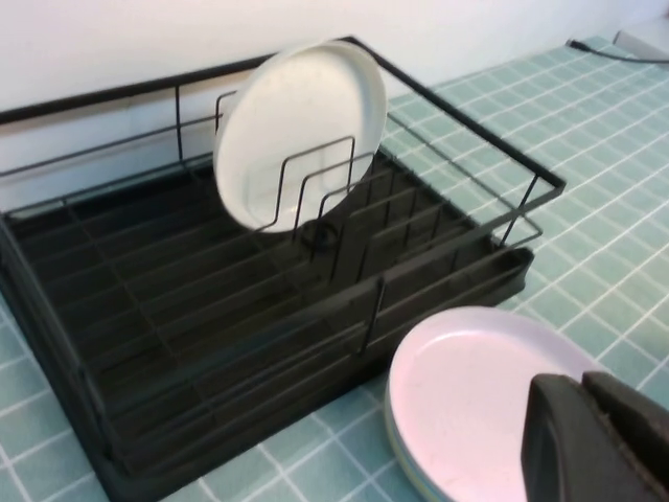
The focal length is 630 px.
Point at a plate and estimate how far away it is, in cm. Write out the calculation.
Pixel: (312, 96)
Endpoints: (232, 216), (366, 52)
Span in pixels = √((366 - 232)² + (216 - 52)²) = 212 px
Actual span ≈ 17.9 cm
Depth = focal length × actual span / span in pixels = 630 × 17.9 / 212 = 53.2 cm
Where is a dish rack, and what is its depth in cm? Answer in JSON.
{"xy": [186, 332], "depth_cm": 52.0}
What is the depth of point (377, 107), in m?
0.58
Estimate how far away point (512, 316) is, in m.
0.54
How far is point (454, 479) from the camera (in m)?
0.45
